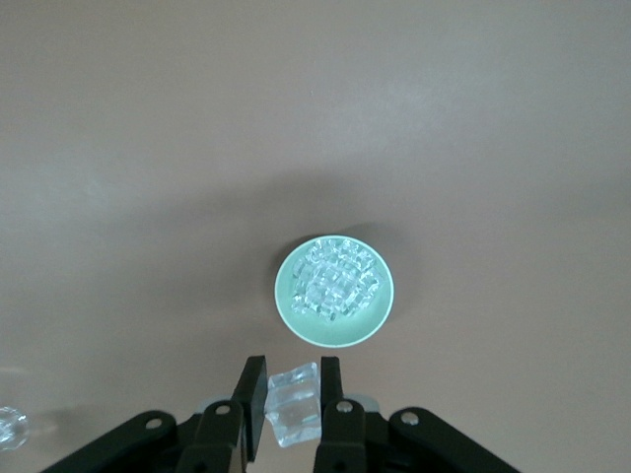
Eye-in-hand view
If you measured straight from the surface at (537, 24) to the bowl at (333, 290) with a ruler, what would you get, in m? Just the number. 0.369
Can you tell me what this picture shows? A black gripper holds a clear, chunky block above a plain greyish surface, near a pale green bowl filled with small clear pieces, with another clear object at the left edge.
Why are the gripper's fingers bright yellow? They're black, not yellow.
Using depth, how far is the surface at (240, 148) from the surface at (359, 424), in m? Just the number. 0.392
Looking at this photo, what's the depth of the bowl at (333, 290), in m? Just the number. 0.456
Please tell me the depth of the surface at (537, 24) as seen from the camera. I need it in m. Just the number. 0.408
